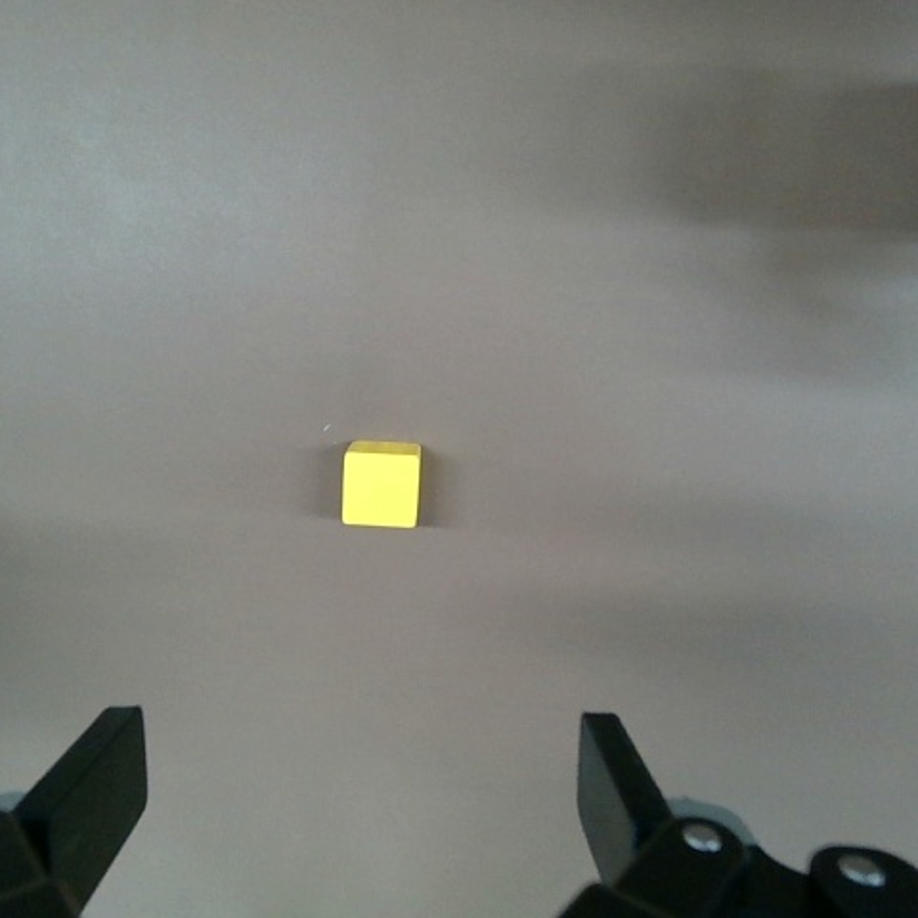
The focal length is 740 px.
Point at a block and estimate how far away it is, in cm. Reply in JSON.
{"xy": [379, 484], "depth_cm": 48.7}
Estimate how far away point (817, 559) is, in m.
0.54
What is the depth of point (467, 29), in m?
0.48
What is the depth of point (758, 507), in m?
0.53
